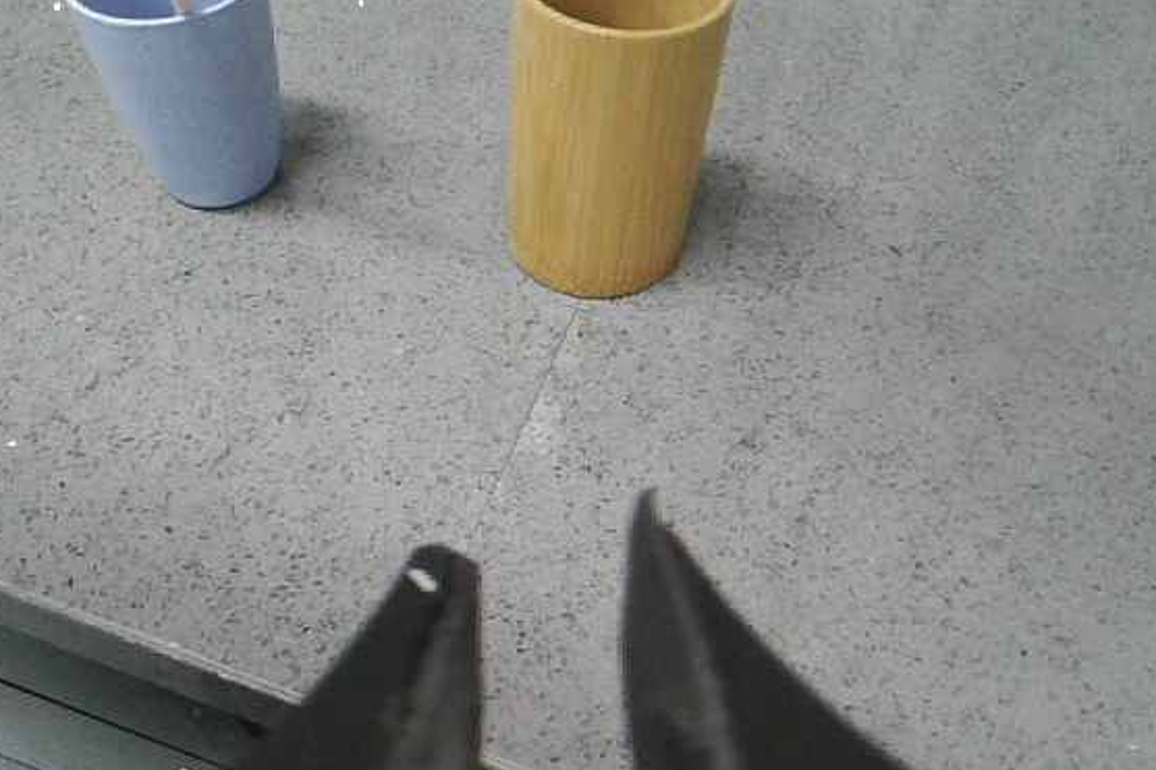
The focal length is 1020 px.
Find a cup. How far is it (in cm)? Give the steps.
Pixel: (183, 63)
Endpoints: (111, 97), (271, 24)
Span in pixels = √((271 − 111)² + (97 − 24)²) = 176 px
Real span ≈ 7.2 cm
Depth = focal length × real span / span in pixels = 1020 × 7.2 / 176 = 41.7 cm
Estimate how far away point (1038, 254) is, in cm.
46.5
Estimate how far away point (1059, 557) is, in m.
0.364
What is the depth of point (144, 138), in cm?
44.0
